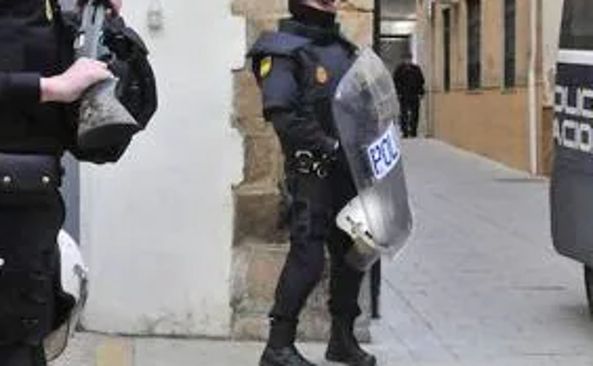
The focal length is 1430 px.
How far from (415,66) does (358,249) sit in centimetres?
2121

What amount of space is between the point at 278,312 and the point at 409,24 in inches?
1395

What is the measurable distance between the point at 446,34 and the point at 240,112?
1967 centimetres

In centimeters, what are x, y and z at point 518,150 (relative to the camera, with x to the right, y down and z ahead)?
(297, -44, 1912)

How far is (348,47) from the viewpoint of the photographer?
6498 mm

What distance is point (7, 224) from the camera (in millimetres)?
3165

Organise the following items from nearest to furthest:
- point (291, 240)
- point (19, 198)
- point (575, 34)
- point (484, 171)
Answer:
1. point (19, 198)
2. point (291, 240)
3. point (575, 34)
4. point (484, 171)

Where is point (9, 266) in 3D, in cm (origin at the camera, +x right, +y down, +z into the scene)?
(-63, 18, 315)

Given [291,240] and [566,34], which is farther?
[566,34]

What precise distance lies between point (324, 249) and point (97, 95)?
3.49 m

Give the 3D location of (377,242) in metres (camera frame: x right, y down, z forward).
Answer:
(0.36, 0.27, 6.39)

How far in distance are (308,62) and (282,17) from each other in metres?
0.75

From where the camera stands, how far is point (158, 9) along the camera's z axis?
22.8ft

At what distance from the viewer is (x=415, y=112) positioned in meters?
27.4

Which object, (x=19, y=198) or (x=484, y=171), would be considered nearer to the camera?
(x=19, y=198)

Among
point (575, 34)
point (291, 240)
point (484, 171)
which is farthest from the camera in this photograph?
point (484, 171)

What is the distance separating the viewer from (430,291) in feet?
29.6

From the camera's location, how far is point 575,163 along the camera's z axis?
299 inches

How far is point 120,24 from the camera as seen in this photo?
3454mm

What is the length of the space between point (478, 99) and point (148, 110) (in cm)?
1914

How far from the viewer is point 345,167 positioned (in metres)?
6.50

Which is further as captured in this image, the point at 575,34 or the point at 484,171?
the point at 484,171

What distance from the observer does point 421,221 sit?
12.8 metres
